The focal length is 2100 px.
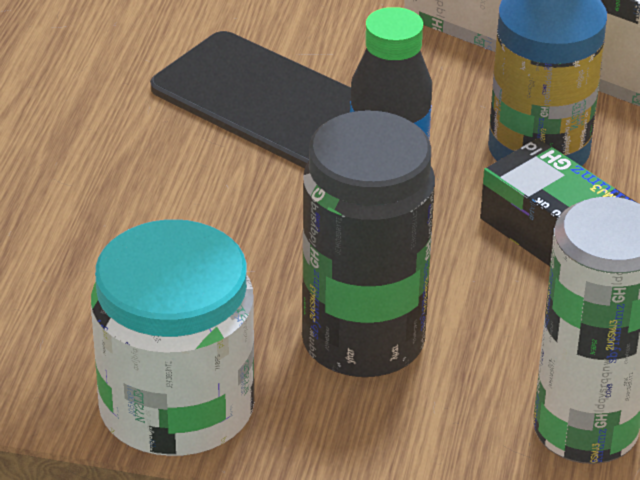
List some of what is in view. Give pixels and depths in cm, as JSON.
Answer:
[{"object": "jar", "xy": [173, 337], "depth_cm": 98.8}, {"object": "phone", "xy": [253, 93], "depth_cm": 125.6}]

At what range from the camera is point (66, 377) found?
3.550 ft

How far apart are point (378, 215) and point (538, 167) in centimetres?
17.9

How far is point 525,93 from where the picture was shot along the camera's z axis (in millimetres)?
1177

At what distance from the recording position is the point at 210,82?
126.4 cm

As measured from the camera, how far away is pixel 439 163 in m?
1.221

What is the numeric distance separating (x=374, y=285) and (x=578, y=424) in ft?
0.395

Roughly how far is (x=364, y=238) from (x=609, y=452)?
161 mm

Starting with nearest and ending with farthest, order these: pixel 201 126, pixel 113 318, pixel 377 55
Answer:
1. pixel 113 318
2. pixel 377 55
3. pixel 201 126

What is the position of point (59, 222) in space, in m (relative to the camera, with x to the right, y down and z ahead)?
(-0.146, -0.010, 1.176)

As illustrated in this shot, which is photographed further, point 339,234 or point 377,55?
point 377,55

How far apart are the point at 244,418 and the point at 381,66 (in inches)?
7.98

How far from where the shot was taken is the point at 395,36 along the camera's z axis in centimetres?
109.6

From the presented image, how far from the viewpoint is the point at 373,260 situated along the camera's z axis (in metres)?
1.025

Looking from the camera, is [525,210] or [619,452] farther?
[525,210]

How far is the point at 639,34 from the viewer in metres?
1.234

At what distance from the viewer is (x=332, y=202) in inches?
39.88

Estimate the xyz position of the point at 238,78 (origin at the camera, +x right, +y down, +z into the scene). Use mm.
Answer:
(-49, -97, 1267)
